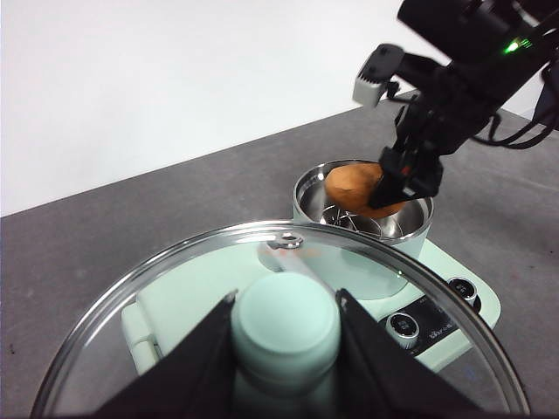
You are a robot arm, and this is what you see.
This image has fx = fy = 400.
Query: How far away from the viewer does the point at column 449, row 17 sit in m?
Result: about 0.280 m
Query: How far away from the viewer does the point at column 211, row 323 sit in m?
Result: about 0.099 m
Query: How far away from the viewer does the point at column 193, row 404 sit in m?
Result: about 0.071 m
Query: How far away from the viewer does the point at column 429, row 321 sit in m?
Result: about 0.413 m
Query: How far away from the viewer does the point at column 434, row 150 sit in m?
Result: about 0.366 m
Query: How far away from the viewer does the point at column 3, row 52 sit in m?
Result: about 0.533 m
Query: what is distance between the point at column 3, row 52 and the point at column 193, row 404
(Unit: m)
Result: about 0.638 m
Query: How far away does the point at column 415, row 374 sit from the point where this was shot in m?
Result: about 0.076 m
